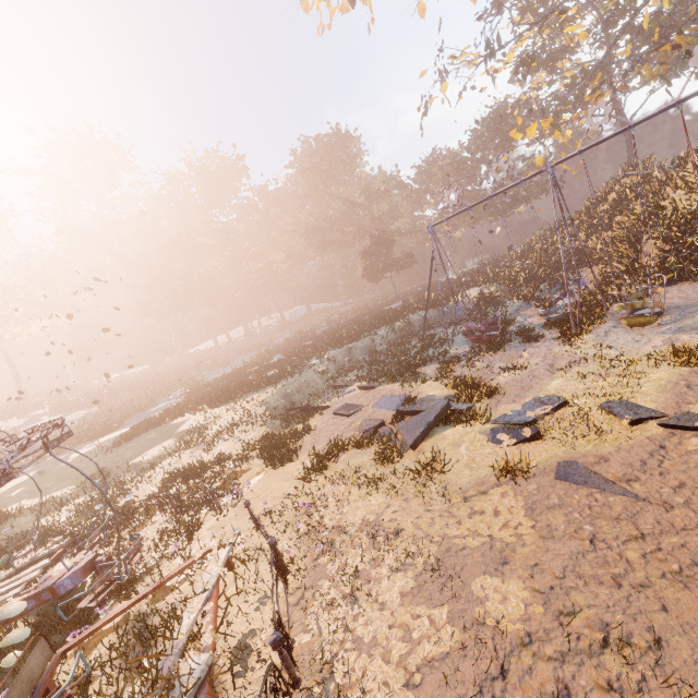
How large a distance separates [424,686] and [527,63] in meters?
30.1

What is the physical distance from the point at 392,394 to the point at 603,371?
23.7 feet

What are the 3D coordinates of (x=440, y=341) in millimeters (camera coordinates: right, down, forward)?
(5207, -405, 19953)

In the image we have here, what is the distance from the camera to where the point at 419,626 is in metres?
4.45

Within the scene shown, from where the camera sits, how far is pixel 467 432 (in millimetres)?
9266

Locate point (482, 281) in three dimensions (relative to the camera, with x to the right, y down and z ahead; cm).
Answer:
(1084, -544, 2831)

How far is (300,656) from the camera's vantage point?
15.3 feet

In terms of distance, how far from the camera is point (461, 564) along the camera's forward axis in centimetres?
509

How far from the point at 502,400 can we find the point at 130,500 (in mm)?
13303

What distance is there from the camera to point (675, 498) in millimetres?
5180

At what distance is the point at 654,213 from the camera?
16.9 m

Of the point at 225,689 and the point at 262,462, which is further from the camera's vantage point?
the point at 262,462

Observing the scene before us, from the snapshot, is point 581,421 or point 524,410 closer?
point 581,421

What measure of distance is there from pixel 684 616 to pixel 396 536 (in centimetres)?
362

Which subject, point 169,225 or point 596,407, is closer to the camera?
point 596,407

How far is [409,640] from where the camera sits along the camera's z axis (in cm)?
432

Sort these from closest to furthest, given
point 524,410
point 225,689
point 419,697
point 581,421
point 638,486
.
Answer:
point 419,697 < point 225,689 < point 638,486 < point 581,421 < point 524,410

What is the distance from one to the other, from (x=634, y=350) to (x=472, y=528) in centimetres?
878

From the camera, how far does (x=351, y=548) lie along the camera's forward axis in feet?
20.1

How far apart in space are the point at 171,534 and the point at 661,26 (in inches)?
1957

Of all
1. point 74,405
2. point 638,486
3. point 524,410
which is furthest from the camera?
point 74,405

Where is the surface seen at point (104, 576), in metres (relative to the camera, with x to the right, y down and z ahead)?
(-3.77, 3.50, 5.37)

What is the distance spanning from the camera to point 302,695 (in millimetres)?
4004
